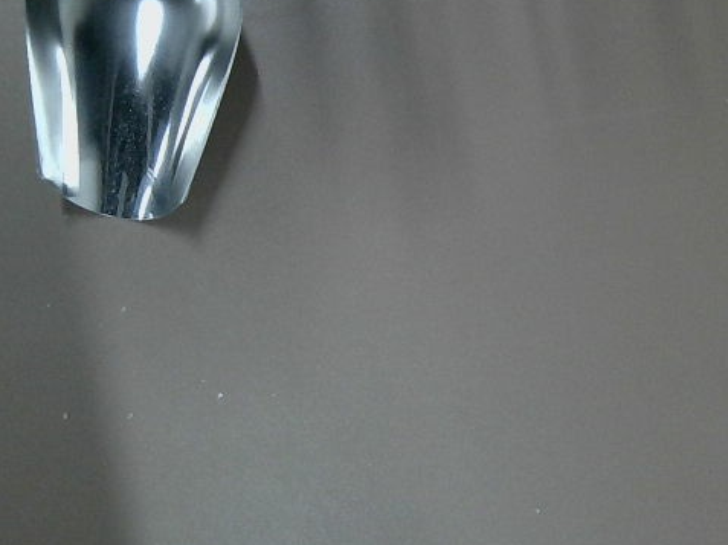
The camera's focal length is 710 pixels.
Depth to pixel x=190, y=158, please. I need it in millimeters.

Pixel x=190, y=158 sits about 342 mm away.

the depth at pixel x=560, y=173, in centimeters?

Looks like 39.0 cm.

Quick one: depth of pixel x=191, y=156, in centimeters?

Looks like 34.2 cm.

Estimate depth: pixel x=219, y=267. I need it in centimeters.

It's about 36.6 cm away.

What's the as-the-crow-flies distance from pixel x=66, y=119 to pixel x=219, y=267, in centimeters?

approx 10.1 cm

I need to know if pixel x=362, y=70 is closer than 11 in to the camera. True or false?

False

